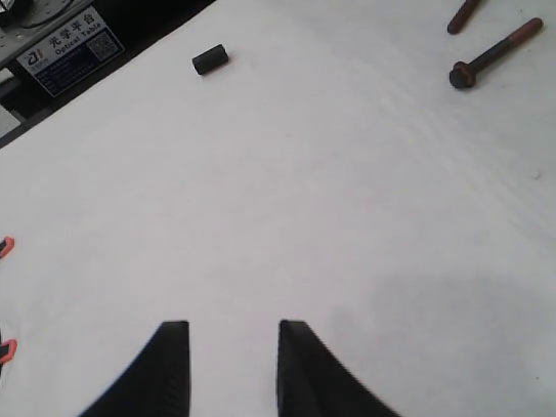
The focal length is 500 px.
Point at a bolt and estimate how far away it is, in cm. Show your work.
Pixel: (464, 74)
Edges: (450, 82), (536, 33)
Apparent size = sqrt((536 - 450)^2 + (82 - 33)^2) = 99 px
Actual size ≈ 7.0 cm
Depth = focal length * actual size / apparent size = 500 * 7.0 / 99 = 35.4 cm
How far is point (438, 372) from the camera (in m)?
0.281
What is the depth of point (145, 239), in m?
0.441
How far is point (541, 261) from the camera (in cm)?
28.7
